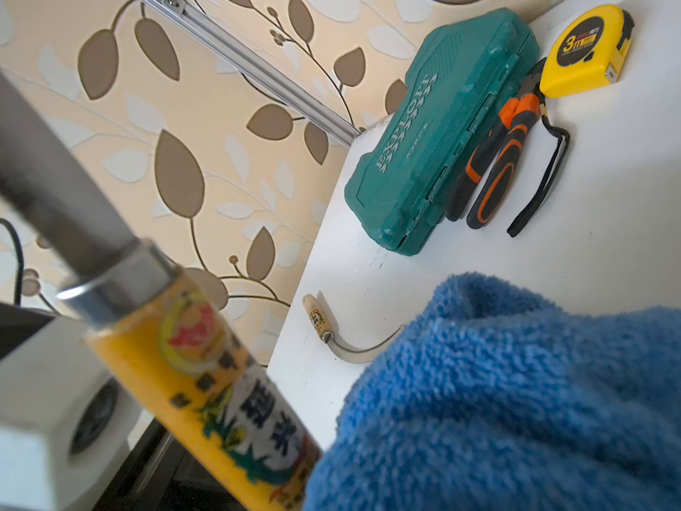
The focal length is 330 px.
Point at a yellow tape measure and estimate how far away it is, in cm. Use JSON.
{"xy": [591, 47], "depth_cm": 24.0}
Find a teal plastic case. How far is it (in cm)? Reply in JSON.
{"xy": [474, 59], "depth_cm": 31.0}
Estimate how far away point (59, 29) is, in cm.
54.7
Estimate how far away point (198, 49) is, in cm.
64.3
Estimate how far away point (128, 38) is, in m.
0.591
